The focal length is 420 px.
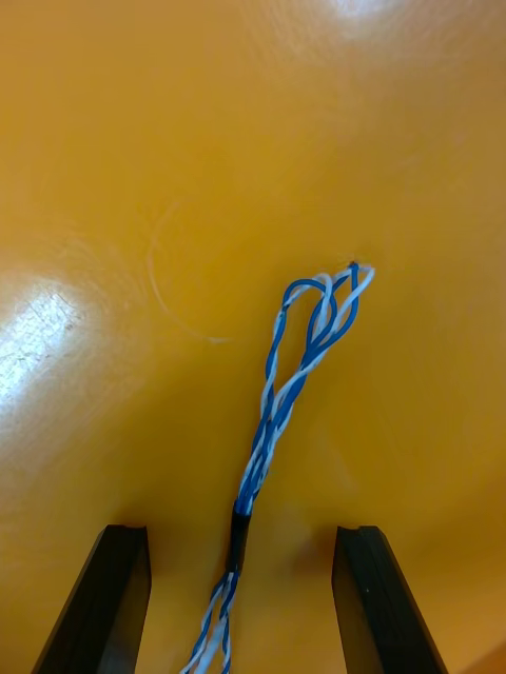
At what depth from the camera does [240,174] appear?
0.081 metres

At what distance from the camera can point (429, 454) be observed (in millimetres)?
100

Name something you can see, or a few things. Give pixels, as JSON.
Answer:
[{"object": "blue-white cable", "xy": [300, 358]}]

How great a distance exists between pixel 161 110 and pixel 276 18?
0.086 feet

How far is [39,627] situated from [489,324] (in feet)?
0.452

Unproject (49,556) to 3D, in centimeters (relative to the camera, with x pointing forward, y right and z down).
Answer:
(10.5, -5.0, 5.6)

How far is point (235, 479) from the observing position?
0.326 ft

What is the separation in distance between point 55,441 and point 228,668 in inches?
3.21

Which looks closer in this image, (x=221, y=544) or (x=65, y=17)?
(x=65, y=17)

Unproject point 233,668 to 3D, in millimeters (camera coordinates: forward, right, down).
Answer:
(117, -3, 95)

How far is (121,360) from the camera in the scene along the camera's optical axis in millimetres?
90

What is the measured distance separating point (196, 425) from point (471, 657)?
0.359 feet

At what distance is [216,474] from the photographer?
3.89 inches

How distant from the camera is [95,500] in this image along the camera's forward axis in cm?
10.0

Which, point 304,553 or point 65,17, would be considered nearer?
point 65,17

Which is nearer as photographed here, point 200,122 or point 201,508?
point 200,122

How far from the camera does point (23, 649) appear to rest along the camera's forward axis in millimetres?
113

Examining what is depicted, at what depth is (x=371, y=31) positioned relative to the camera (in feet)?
0.246
